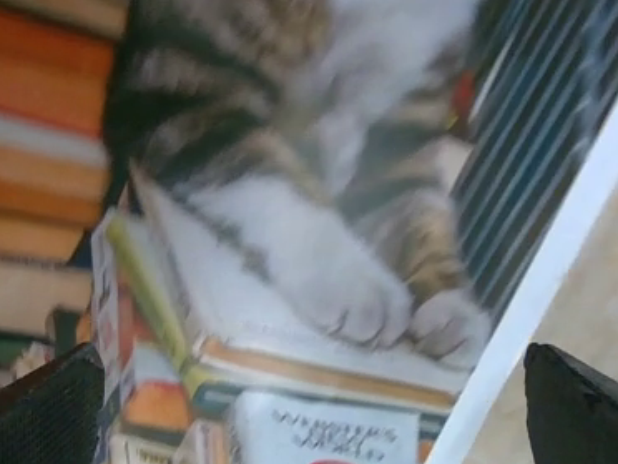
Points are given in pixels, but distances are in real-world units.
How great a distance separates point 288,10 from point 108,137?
5.8 centimetres

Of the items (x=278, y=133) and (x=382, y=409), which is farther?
(x=382, y=409)

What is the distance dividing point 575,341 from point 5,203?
0.209 meters

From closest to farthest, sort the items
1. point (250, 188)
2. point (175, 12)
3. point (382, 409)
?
point (175, 12), point (250, 188), point (382, 409)

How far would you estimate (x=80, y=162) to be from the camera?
19.1cm

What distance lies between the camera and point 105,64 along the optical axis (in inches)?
7.28

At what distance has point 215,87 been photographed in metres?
0.196

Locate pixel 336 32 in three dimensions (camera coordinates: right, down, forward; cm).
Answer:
(0.8, -5.5, 20.2)

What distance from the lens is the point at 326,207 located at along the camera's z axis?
21.9 centimetres

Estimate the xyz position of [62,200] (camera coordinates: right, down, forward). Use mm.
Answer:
(-66, -8, 192)

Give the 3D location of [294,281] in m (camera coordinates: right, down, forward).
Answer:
(-0.004, 0.016, 0.224)

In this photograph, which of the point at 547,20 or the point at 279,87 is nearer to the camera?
the point at 279,87

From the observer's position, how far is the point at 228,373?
22.7 centimetres

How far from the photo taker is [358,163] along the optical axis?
8.57 inches

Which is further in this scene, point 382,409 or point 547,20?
point 382,409

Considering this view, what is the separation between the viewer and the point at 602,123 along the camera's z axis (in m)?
0.242

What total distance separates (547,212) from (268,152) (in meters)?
0.103

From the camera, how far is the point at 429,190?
229 millimetres

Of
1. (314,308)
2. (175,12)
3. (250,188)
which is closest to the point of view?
(175,12)

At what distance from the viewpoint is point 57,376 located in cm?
12.2

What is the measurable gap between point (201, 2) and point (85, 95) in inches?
1.50

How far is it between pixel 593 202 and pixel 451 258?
5.7 centimetres

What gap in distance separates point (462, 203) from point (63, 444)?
0.153m
